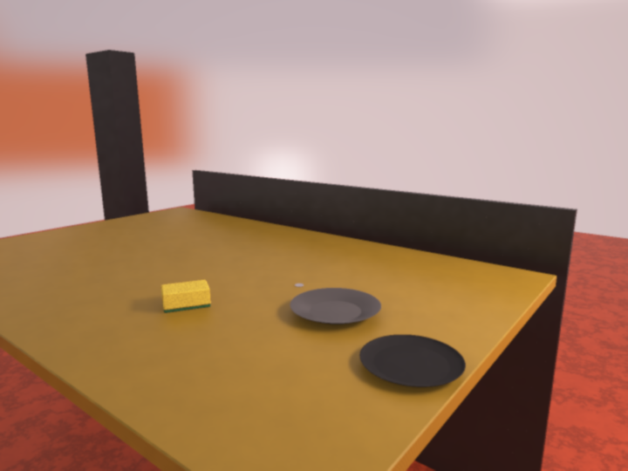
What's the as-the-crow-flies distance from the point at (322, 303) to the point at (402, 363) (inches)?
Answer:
10.5
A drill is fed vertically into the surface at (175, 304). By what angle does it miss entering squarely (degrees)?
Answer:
89
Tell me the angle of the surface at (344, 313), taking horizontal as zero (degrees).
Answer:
0
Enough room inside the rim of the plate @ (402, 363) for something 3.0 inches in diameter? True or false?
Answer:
True
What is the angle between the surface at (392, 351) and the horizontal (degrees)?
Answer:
1
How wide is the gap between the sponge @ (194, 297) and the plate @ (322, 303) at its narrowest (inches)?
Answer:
6.5
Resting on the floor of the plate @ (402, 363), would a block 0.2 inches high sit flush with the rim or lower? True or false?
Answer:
True
